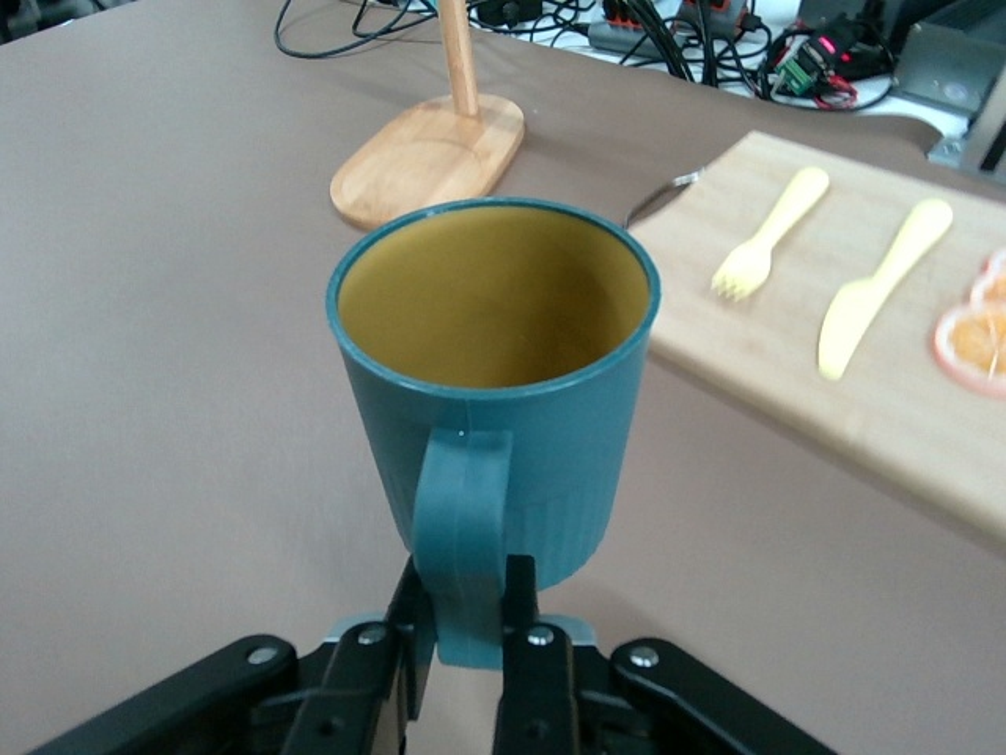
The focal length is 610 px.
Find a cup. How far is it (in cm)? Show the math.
Location: (491, 318)
Opposite edges: (462, 201), (580, 565)
Size in pixels = √((580 − 462)² + (565 − 201)²) = 383 px
True size ≈ 11.0 cm
Distance from the camera = focal length × true size / size in pixels = 610 × 11.0 / 383 = 17.5 cm
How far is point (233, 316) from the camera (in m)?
0.43
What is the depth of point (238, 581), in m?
0.30
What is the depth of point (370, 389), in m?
0.13
